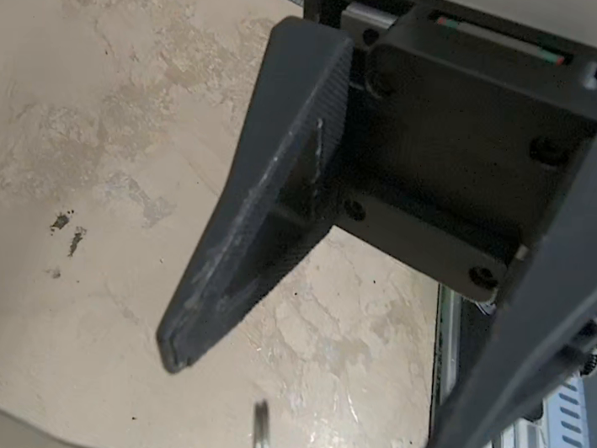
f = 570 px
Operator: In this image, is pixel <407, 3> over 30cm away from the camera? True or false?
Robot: False.
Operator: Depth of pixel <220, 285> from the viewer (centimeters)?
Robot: 11.6cm from the camera.
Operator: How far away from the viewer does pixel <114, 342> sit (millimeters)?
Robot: It's 381mm away.
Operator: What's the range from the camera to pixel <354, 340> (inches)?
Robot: Looks like 17.8in.
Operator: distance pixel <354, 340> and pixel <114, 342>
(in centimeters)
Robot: The distance is about 18.0cm.
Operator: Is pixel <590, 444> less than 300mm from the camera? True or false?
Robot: False.
